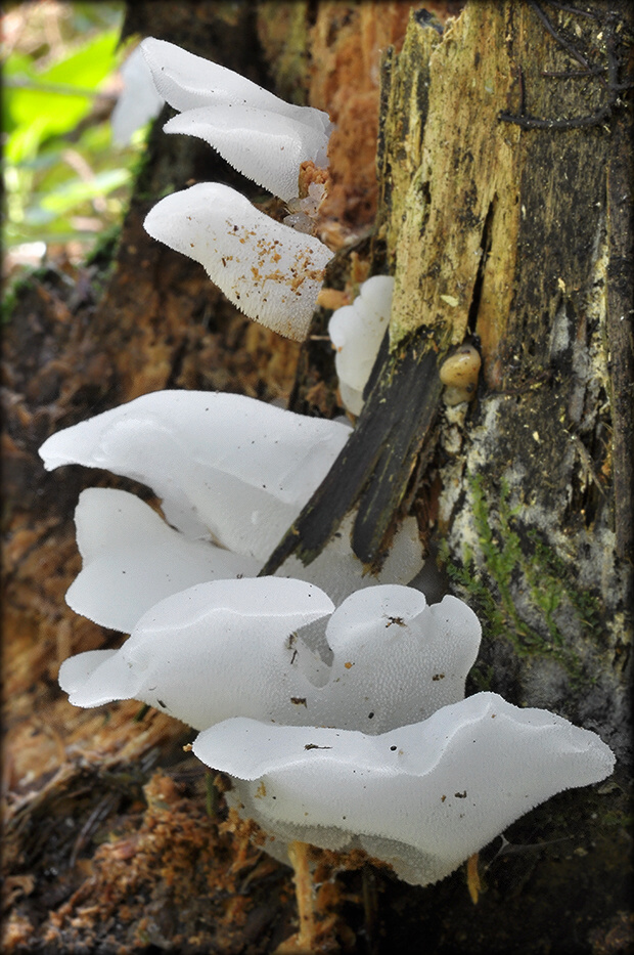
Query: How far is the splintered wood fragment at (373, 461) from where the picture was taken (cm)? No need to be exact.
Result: The depth is 16 cm.
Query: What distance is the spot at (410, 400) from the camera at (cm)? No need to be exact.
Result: The depth is 16 cm.
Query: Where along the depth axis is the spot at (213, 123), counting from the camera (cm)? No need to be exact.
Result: The spot at (213, 123) sits about 14 cm away.
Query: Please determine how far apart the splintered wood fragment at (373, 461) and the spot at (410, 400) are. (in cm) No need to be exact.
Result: It's about 1 cm.
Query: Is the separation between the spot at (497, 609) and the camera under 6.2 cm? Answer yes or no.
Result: No
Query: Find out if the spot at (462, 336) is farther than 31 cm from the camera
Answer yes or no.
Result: No
